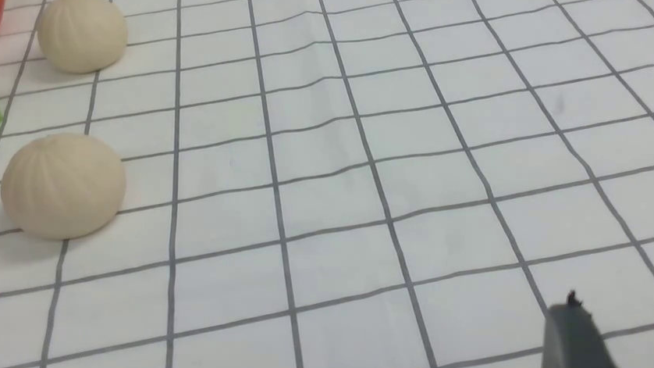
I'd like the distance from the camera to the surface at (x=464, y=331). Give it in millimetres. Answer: approximately 266 mm
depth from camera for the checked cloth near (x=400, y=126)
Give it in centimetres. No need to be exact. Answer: approximately 36 cm
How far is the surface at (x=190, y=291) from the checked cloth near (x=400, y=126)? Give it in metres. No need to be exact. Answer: approximately 0.14 m
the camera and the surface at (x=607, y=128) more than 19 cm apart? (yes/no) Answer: yes
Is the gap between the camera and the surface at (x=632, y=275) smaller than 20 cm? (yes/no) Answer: no
